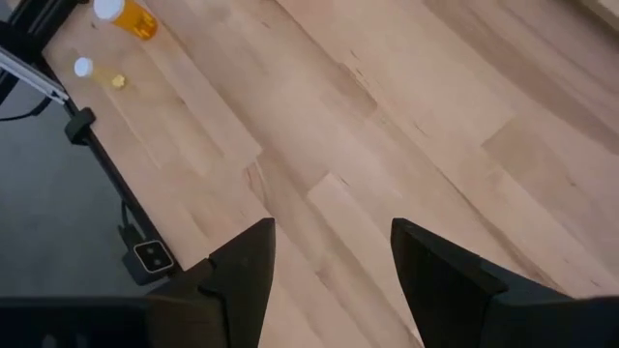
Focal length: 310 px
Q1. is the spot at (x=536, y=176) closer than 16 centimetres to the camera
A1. no

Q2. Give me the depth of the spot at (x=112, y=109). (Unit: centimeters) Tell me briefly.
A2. 47.9 centimetres.

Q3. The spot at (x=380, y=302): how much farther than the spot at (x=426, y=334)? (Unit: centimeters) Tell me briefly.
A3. Approximately 26.8 centimetres.

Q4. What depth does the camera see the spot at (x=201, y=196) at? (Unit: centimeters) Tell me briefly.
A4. Roughly 42.5 centimetres.

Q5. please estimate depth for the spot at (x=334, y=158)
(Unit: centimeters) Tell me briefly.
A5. About 37.3 centimetres.

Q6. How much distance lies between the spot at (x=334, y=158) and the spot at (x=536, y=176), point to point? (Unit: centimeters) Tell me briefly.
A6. Approximately 20.9 centimetres.

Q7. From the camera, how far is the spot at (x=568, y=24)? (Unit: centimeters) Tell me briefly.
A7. Roughly 30.8 centimetres.

